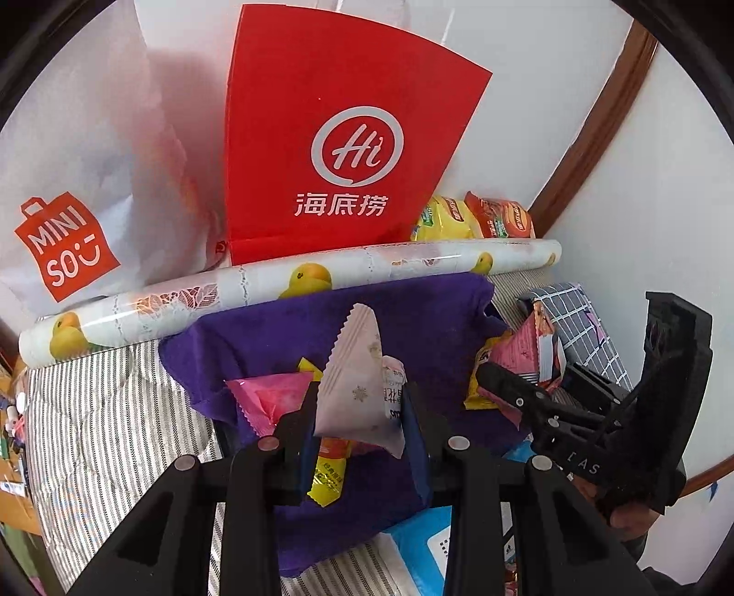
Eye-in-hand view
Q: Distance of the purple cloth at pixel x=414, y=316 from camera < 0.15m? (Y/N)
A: N.
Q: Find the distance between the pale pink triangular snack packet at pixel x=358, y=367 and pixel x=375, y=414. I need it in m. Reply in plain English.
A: I get 0.019m.
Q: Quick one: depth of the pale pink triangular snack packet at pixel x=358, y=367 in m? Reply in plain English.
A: I'd estimate 0.104m.
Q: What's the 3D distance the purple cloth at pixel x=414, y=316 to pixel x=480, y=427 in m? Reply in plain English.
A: About 0.146m.
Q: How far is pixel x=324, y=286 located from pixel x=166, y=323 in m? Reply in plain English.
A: Close to 0.151m.
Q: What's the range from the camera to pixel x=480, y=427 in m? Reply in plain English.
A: About 0.262m.
